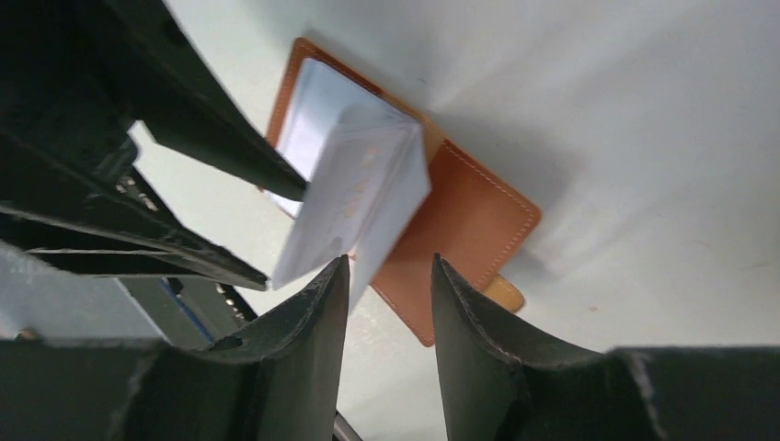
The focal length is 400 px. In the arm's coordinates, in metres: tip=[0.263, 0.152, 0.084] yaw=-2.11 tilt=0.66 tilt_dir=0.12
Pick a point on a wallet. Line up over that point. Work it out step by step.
Wallet: pixel (475, 220)
Spot straight below the gripper: (446, 207)
Offset right in the picture: about 0.016 m
Offset up in the picture: about -0.005 m
Picture right, in the arm's axes = (cos(yaw), sin(yaw)) = (cos(-2.11), sin(-2.11)) = (-0.513, -0.858)
Picture up, in the arm's axes = (-sin(yaw), cos(yaw)) = (0.858, -0.513)
Move = offset right * picture right + offset up * picture up = 0.016 * (-0.513, -0.858) + (-0.005) * (0.858, -0.513) = (-0.012, -0.011) m
Goal = tip + move = (0.263, 0.152) + (-0.012, -0.011) = (0.251, 0.141) m
Length of the move = sqrt((-0.012)^2 + (-0.011)^2) = 0.016 m
Lined up before the move (within 0.02 m)? 0.016 < 0.02, so yes
